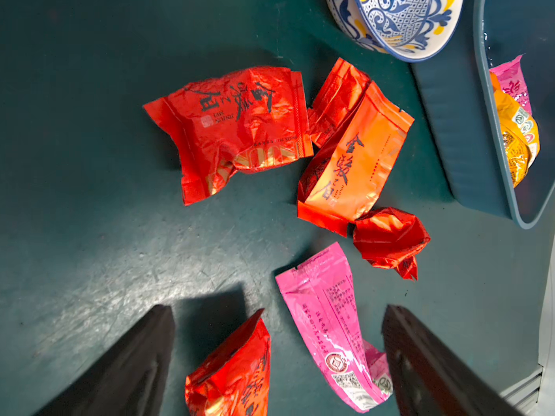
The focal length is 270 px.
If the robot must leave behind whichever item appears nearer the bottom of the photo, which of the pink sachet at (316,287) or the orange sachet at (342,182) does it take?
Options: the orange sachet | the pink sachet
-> the orange sachet
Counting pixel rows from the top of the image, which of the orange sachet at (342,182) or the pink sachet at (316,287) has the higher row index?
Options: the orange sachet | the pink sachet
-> the pink sachet
